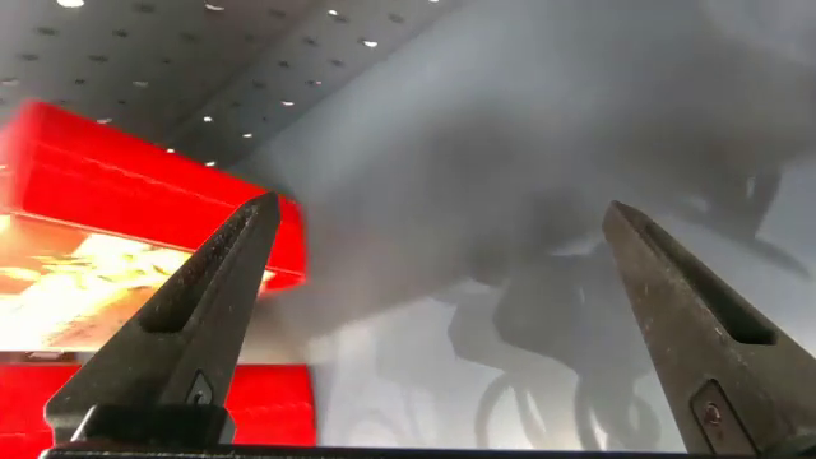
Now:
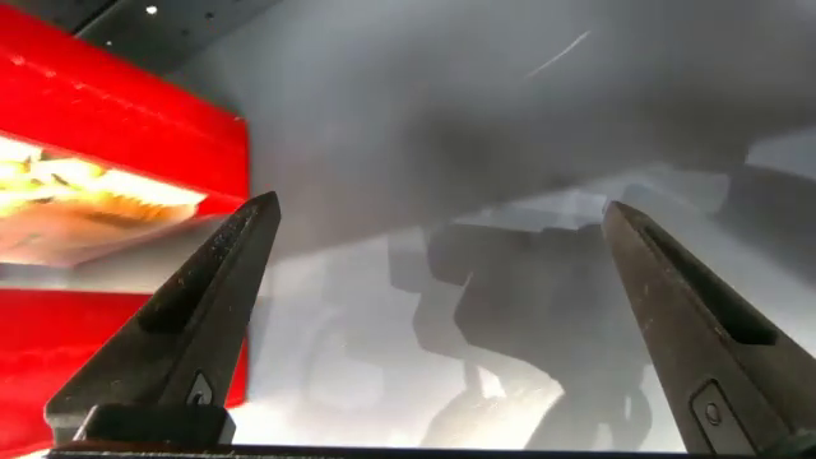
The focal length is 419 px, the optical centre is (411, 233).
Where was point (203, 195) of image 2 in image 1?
[268, 270]
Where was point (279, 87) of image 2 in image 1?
[326, 171]
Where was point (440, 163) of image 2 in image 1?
[475, 221]
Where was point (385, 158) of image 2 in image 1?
[425, 222]
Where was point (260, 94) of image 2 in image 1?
[310, 179]
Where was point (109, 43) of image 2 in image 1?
[181, 151]
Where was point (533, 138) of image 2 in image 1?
[556, 190]
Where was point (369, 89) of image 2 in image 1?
[405, 165]
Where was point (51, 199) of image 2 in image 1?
[151, 285]
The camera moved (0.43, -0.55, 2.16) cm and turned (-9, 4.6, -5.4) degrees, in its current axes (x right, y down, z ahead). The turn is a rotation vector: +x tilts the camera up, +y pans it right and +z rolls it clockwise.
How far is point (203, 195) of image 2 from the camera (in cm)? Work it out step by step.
In image 1: (268, 270)
Lens distortion: small
Without the rotation = (268, 270) rotated by (9, -4.6, 5.4) degrees = (229, 189)
Parallax in x = 229 - 203 = 26 px
Pixels from centre = 229 - 411 = -182 px
Depth = (focal length * move right - pixels from centre * move ahead) / parallax = (419 * 0.43 - (-182) * 2.16) / 26 = (180.17 - (-393.12)) / 26 = 573.29 / 26 = 22.0 cm
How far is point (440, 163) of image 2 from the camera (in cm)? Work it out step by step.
In image 1: (475, 221)
Lens distortion: small
Without the rotation = (475, 221) rotated by (9, -4.6, 5.4) degrees = (446, 159)
Parallax in x = 446 - 440 = 6 px, too small to triangulate
Depth ~ 19.0 cm
